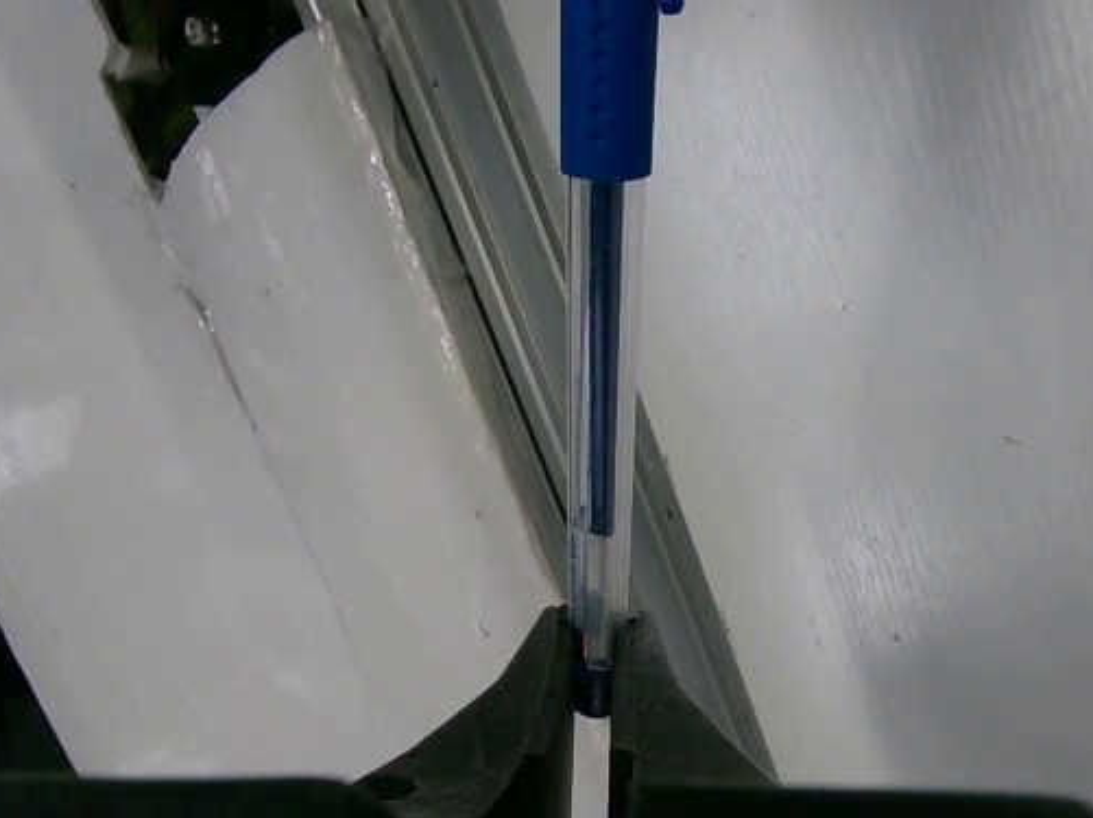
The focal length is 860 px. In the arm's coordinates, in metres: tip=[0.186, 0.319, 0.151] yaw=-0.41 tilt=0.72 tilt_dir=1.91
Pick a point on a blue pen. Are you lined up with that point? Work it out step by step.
Blue pen: at (607, 33)
Going straight down, the gripper lands at: (849, 441)
Error right in the picture ≈ 0.020 m, ignoring height (the point only appears left of the landing spot because of the viewpoint)
Error up in the picture ≈ 0.086 m
Picture right, in the arm's axes = (cos(yaw), sin(yaw)) = (cos(-0.41), sin(-0.41)) = (0.917, -0.399)
Picture up, in the arm's axes = (-sin(yaw), cos(yaw)) = (0.399, 0.917)
Move = error right * picture right + error up * picture up = 0.020 * (0.917, -0.399) + 0.086 * (0.399, 0.917) = (0.053, 0.071) m
Target = tip + move = (0.186, 0.319) + (0.053, 0.071) = (0.239, 0.390) m
Length of the move = sqrt(0.053^2 + 0.071^2) = 0.089 m
Lined up (within 0.02 m)? 0.089 >= 0.02, so no
